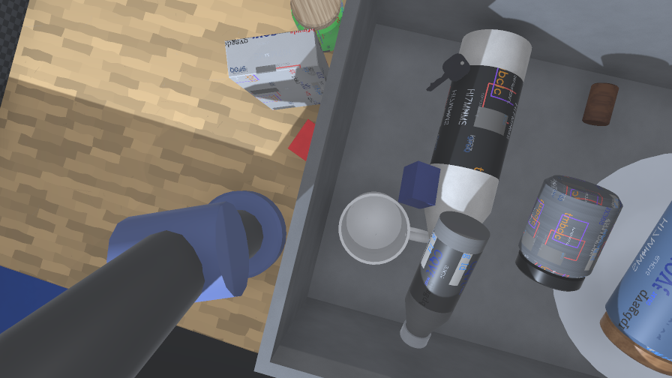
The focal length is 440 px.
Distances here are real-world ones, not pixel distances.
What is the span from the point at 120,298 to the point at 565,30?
0.482 meters

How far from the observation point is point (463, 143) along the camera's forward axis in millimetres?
454

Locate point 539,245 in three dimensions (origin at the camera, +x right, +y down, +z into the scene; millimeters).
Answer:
(193, 54, 413)

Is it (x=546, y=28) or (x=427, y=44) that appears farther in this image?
(x=427, y=44)

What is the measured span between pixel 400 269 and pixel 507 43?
0.990ft

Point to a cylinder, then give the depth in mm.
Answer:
(600, 104), 529 mm

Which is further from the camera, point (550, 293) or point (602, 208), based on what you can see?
point (550, 293)

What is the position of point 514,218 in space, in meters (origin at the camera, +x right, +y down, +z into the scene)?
(0.233, 0.039, 0.567)

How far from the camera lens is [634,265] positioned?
1.342ft

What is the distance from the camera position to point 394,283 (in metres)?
0.581

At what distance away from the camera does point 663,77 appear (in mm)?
519

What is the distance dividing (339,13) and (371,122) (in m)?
0.145

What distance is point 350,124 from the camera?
58.3cm

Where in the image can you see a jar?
(566, 232)

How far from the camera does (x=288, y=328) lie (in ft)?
1.492

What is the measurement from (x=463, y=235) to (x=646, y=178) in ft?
0.775

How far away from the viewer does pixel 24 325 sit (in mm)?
219

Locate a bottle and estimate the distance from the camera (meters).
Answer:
(442, 275), 0.400 meters

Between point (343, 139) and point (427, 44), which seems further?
point (427, 44)

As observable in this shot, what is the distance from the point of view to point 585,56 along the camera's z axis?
20.29 inches
